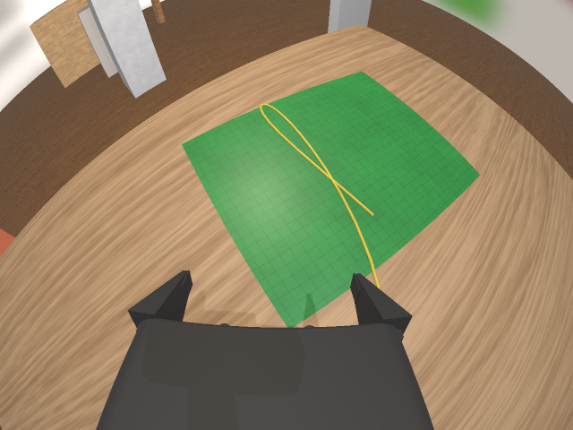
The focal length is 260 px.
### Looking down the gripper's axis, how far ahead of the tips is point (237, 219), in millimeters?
Still 148 mm.

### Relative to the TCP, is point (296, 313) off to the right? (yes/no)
Yes.

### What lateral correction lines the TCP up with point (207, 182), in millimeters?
For point (207, 182): 91 mm left.

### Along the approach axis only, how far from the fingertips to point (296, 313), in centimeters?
Looks like 6.0 cm.

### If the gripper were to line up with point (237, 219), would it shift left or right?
Should be left.

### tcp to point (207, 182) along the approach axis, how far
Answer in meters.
Around 0.193 m forward.

